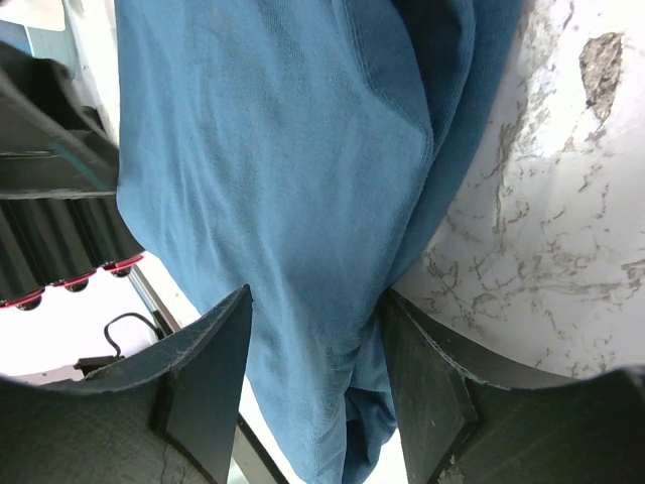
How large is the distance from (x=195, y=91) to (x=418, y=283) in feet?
0.393

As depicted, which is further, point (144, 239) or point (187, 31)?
point (144, 239)

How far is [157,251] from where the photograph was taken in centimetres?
24.2

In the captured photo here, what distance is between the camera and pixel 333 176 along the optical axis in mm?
118

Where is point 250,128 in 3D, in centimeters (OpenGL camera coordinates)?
(-2.6, 4.2, -14.4)

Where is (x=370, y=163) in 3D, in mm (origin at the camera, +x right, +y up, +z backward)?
(13, 21, -106)

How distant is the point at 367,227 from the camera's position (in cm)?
11.3

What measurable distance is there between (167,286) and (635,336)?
506mm

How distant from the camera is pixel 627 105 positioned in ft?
0.239

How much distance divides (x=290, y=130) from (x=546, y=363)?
0.332 feet

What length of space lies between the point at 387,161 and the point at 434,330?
0.147ft

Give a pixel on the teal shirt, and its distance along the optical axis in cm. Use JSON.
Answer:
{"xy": [272, 151], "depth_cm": 13.6}

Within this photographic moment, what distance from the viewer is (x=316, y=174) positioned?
0.403 ft

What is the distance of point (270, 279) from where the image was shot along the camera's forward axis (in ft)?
0.509

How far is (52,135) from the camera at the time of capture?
22.1cm

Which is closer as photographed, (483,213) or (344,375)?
(483,213)

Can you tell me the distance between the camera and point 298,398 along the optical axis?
154 mm

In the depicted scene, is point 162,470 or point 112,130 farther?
point 112,130
